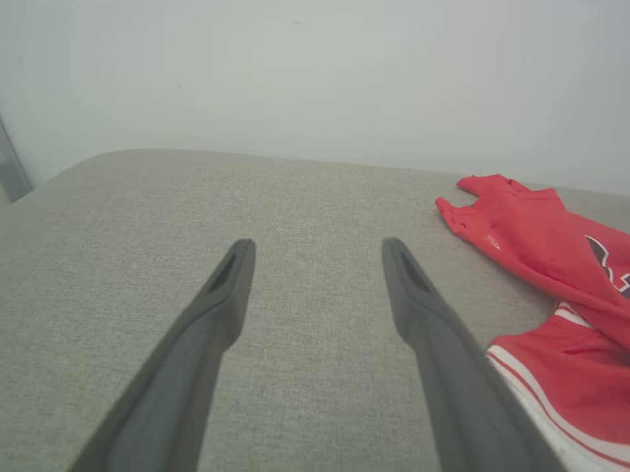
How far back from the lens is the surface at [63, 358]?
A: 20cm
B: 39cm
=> A: 20cm
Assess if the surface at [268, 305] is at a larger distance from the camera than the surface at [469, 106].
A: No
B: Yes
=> A: No
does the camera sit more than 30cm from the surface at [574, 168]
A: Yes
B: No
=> A: Yes
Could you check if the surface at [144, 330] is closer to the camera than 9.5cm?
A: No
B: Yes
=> A: No
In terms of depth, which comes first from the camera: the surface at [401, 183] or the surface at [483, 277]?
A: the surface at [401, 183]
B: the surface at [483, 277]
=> B: the surface at [483, 277]
